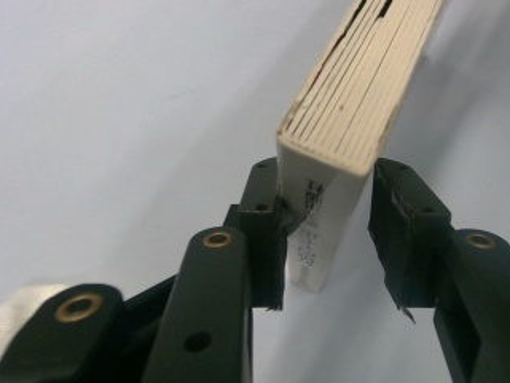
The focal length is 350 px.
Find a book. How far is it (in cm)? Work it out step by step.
Location: (337, 123)
Opposite edges: (290, 108), (381, 148)
Apparent size = sqrt((381 - 290)^2 + (148 - 108)^2) = 99 px
Real size ≈ 2.2 cm
Distance = focal length * real size / apparent size = 350 * 2.2 / 99 = 7.8 cm
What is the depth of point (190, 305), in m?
0.058
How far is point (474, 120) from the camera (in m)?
0.214
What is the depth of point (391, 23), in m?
0.092
